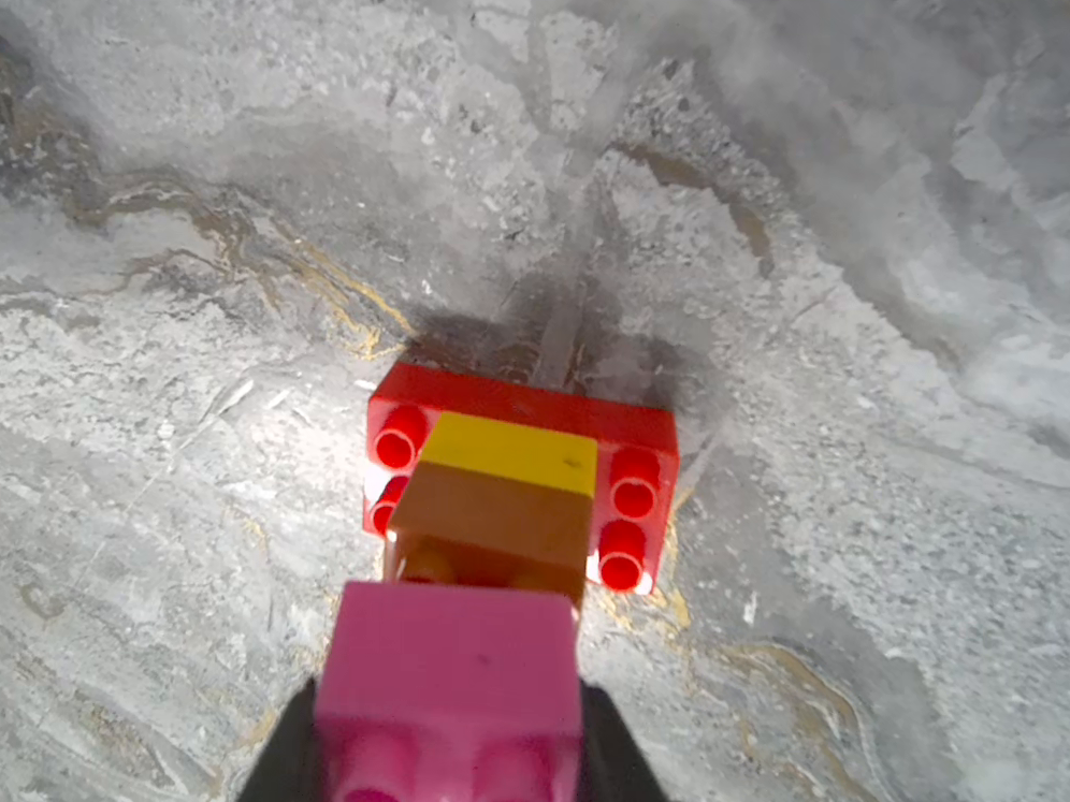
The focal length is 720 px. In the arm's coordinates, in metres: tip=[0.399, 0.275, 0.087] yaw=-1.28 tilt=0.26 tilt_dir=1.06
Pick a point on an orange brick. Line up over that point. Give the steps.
Orange brick: pixel (494, 524)
Where the gripper would land: (460, 733)
Gap right in the image: about 0.000 m
Gap up in the image: about 0.010 m
Image right, in the arm's axes = (cos(yaw), sin(yaw)) = (cos(-1.28), sin(-1.28)) = (0.287, -0.958)
Image up, in the arm's axes = (-sin(yaw), cos(yaw)) = (0.958, 0.287)
Move = gap right * image right + gap up * image up = 0.000 * (0.287, -0.958) + 0.010 * (0.958, 0.287) = (0.010, 0.003) m
New position = tip + move = (0.399, 0.275) + (0.010, 0.003) = (0.409, 0.278) m
Length of the move = sqrt(0.010^2 + 0.003^2) = 0.010 m
Lined up before moving (within 0.02 m)? 0.010 < 0.02, so yes
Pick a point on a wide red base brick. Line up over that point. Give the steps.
Wide red base brick: pixel (523, 393)
Where the gripper would land: (460, 733)
Gap right in the image: about 0.000 m
Gap up in the image: about 0.018 m
Image right, in the arm's axes = (cos(yaw), sin(yaw)) = (cos(-1.28), sin(-1.28)) = (0.287, -0.958)
Image up, in the arm's axes = (-sin(yaw), cos(yaw)) = (0.958, 0.287)
Move = gap right * image right + gap up * image up = 0.000 * (0.287, -0.958) + 0.018 * (0.958, 0.287) = (0.017, 0.005) m
New position = tip + move = (0.399, 0.275) + (0.017, 0.005) = (0.416, 0.280) m
Length of the move = sqrt(0.017^2 + 0.005^2) = 0.018 m
Lined up before moving (within 0.02 m)? 0.018 < 0.02, so yes
